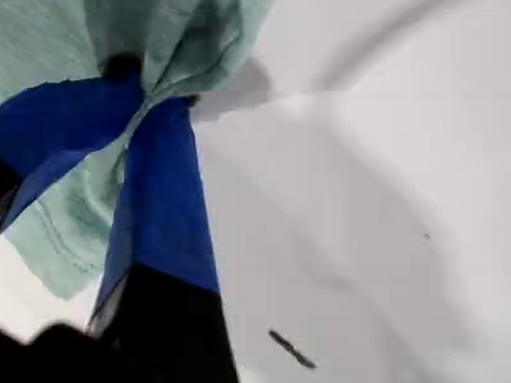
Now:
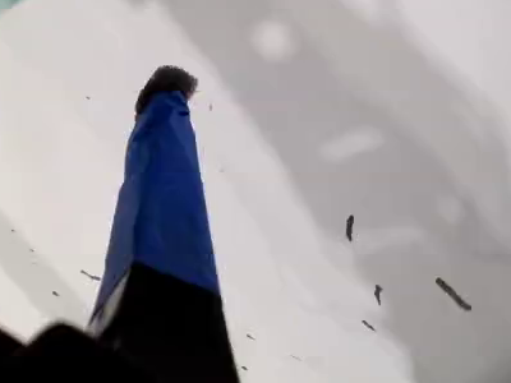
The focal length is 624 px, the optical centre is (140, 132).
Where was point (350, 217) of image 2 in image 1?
hidden
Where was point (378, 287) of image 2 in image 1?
hidden
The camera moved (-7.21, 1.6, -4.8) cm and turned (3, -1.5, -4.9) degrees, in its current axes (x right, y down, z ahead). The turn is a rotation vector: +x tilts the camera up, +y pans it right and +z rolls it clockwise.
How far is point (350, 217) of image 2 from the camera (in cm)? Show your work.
Same point in image 1: hidden, so can't triangulate
Estimated depth ≈ 21.8 cm
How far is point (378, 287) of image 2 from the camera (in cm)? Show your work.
Same point in image 1: hidden, so can't triangulate
Estimated depth ≈ 23.0 cm
